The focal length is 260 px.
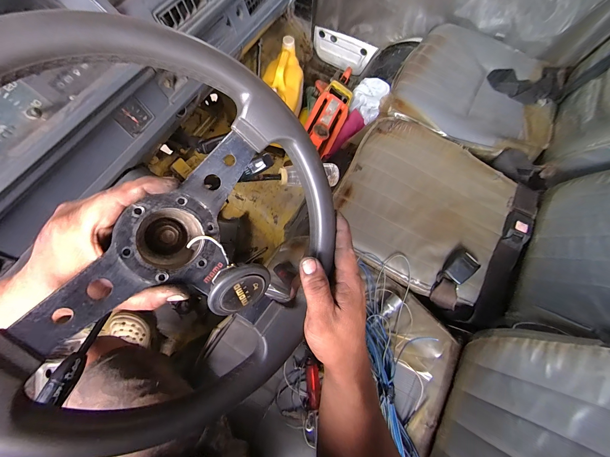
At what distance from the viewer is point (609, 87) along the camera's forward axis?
1.999 ft

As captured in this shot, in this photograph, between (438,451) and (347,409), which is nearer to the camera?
(347,409)

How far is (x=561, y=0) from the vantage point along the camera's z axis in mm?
726

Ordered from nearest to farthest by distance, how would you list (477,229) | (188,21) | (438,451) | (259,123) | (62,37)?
(62,37) < (259,123) < (188,21) < (438,451) < (477,229)

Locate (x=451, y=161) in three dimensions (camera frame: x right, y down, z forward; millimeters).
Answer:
(352, -161, 632)

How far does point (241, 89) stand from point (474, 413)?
621 millimetres

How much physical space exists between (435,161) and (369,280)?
324mm

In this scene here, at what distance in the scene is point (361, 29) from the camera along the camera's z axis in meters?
1.08

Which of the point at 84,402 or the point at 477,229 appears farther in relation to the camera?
the point at 477,229

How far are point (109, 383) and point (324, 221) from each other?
1.469ft

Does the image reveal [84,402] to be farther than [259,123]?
Yes

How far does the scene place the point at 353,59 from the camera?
1.23m

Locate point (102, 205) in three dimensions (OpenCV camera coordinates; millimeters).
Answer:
(-159, -18, 207)

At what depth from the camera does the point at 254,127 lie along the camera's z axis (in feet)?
0.82

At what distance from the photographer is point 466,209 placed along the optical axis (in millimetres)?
613

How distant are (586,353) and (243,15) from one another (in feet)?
2.61

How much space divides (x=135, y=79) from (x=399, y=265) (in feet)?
1.84

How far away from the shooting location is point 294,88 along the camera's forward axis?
94.4 centimetres

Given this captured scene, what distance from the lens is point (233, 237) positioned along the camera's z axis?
3.073 ft

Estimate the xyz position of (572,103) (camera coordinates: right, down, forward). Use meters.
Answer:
(0.689, -0.324, 0.682)

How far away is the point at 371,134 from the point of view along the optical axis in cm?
66.0

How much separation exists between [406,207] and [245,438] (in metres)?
0.57

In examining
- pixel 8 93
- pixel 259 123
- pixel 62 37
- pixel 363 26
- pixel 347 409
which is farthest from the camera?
pixel 363 26
